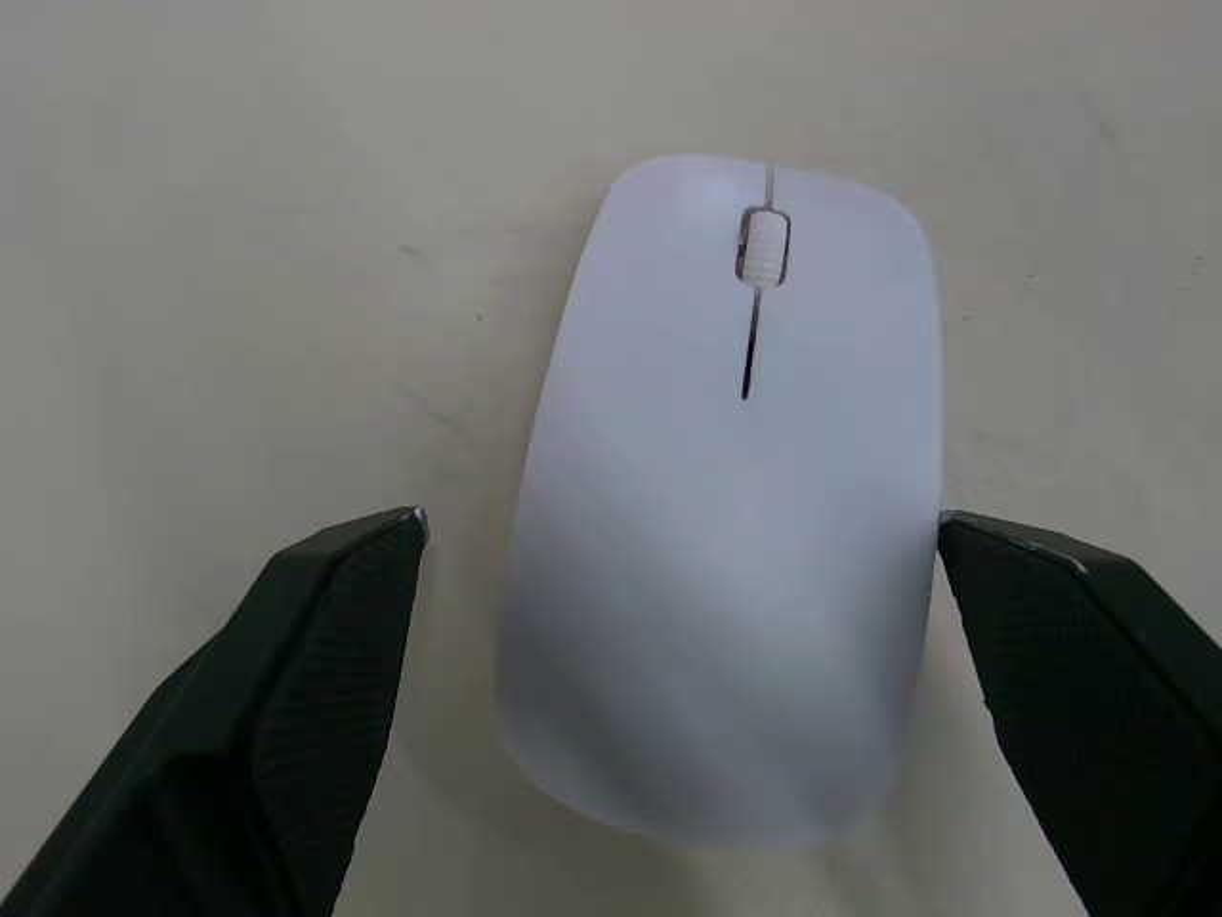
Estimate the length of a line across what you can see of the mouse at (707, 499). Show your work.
Real span ≈ 5.3 cm
Endpoints: (523, 473), (935, 532)
Span in the image = √((935 - 523)² + (532 - 473)²) = 416 px
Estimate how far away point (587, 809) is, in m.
0.086
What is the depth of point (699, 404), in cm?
9.7
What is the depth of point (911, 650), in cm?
9.0
